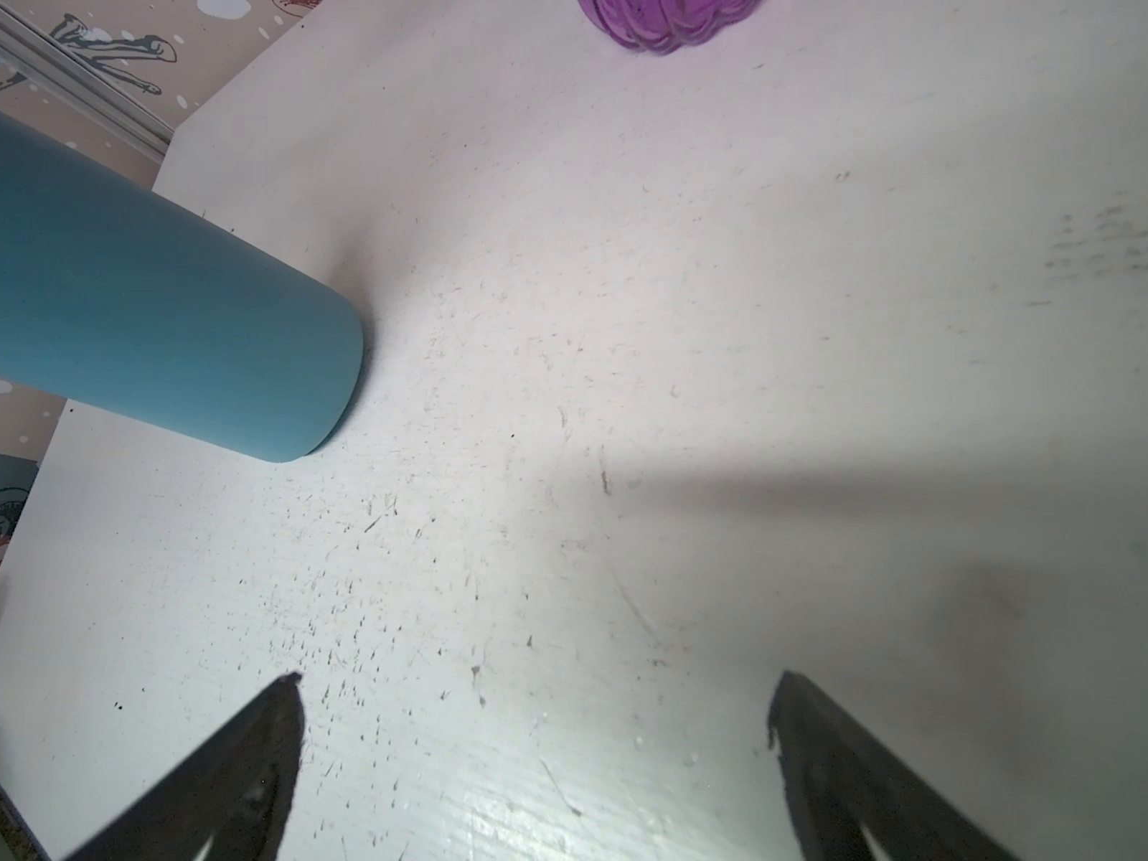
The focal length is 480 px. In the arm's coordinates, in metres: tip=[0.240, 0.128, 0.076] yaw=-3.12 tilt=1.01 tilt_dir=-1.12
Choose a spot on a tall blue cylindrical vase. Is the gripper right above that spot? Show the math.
Tall blue cylindrical vase: at (29, 267)
Where the gripper would land: (655, 682)
Gap right in the image ≈ -0.157 m
Gap up in the image ≈ 0.120 m
Image right, in the arm's axes = (cos(yaw), sin(yaw)) = (cos(-3.12), sin(-3.12)) = (-1.000, -0.022)
Image up, in the arm's axes = (-sin(yaw), cos(yaw)) = (0.022, -1.000)
Move = gap right · image right + gap up · image up = -0.157 · (-1.000, -0.022) + 0.120 · (0.022, -1.000) = (0.160, -0.117) m
Target = tip + move = (0.240, 0.128) + (0.160, -0.117) = (0.400, 0.011) m
Length of the move = √(0.160² + (-0.117)²) = 0.198 m
Lined up (within 0.02 m)? 0.198 ≥ 0.02, so no
